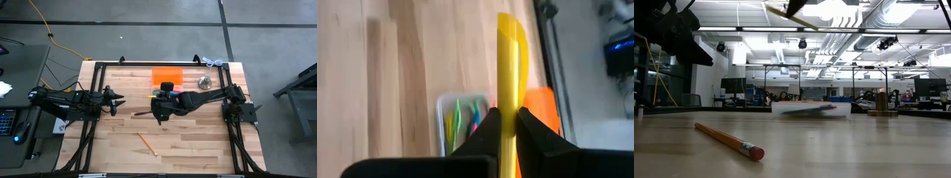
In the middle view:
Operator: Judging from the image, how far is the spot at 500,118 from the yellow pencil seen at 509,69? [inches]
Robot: Estimated: 0.9 inches.
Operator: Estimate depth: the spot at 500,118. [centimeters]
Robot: Maybe 9.2 centimeters.
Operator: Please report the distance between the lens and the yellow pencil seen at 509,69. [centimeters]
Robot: About 9.4 centimeters.
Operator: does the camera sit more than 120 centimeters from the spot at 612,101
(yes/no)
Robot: yes
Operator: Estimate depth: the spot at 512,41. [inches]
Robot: 3.6 inches or so.
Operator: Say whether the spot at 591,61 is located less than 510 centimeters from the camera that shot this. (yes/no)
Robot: yes
